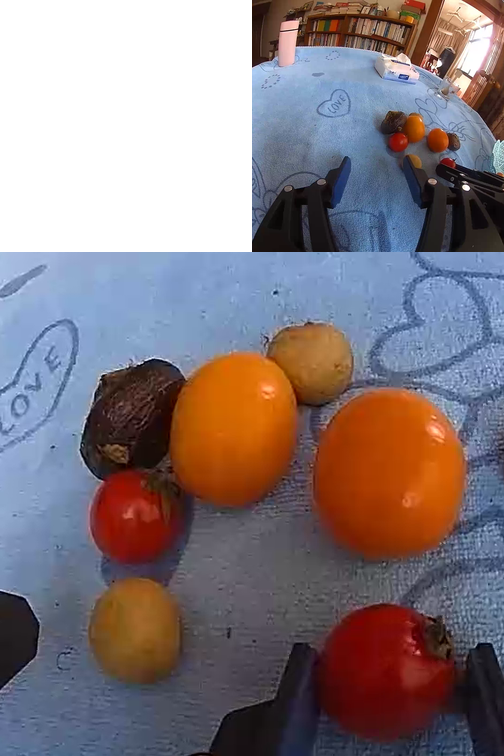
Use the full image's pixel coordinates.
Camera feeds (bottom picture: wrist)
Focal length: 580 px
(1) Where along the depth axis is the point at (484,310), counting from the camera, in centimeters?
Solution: 17.6 centimeters
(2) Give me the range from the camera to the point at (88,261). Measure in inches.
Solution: 12.2 inches
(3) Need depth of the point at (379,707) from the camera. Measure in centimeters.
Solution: 10.6 centimeters
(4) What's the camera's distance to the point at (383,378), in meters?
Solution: 0.175 meters
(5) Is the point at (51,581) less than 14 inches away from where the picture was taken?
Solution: yes
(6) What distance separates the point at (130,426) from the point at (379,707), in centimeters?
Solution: 10.3 centimeters
